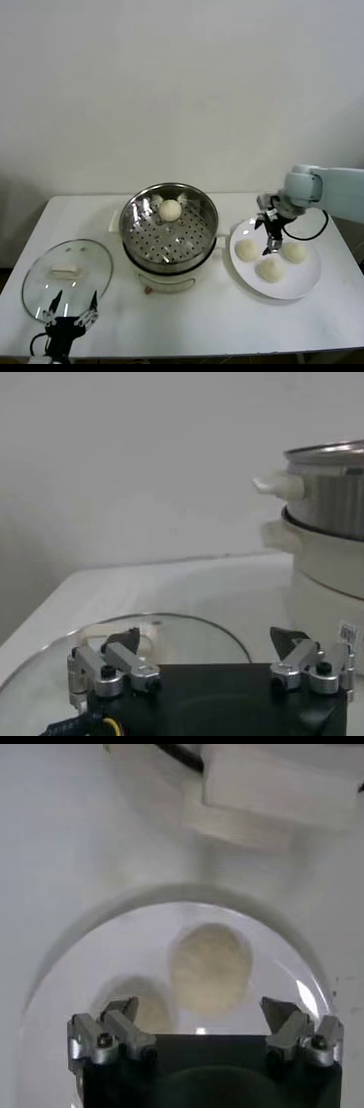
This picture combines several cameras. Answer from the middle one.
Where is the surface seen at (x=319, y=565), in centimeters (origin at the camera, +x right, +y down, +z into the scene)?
(13.7, 1.1, 32.1)

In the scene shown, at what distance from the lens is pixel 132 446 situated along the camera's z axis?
639 mm

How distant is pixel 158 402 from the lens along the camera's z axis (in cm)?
61.0

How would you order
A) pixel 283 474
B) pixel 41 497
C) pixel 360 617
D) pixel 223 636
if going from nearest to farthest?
pixel 360 617
pixel 283 474
pixel 223 636
pixel 41 497

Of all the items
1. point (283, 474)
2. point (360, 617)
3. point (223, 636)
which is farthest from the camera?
point (223, 636)

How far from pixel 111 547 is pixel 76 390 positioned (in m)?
0.312

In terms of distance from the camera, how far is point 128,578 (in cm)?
64.9

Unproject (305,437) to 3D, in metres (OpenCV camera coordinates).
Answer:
(0.235, -0.222, 0.615)

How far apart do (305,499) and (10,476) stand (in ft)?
1.972

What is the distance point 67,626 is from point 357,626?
0.390 m

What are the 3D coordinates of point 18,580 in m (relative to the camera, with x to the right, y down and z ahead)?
(-0.376, 0.060, 0.750)

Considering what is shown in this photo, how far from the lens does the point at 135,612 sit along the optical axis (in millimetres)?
512

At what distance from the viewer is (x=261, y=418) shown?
1.994 feet

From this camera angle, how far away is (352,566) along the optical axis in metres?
0.286

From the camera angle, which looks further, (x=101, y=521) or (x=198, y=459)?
(x=101, y=521)

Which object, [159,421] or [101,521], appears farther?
[101,521]

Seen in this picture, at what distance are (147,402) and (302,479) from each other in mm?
406

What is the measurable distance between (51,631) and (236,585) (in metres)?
0.308

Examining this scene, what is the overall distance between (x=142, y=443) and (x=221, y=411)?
16.2cm

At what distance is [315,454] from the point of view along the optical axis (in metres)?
0.292

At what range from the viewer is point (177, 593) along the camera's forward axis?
1.838 feet

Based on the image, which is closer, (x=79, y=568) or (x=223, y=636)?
(x=223, y=636)

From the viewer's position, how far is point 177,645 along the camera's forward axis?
0.408 meters
